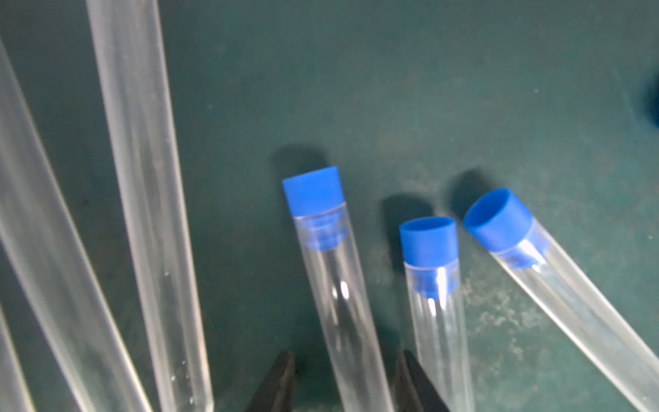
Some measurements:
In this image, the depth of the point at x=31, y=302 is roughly 3.6 in.
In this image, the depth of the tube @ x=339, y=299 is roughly 3.4 in.
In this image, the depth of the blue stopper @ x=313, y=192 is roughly 3.1 in.
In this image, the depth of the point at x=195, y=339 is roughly 3.6 in.
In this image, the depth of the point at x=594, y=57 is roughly 3.2 in.
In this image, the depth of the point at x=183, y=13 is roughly 3.2 in.
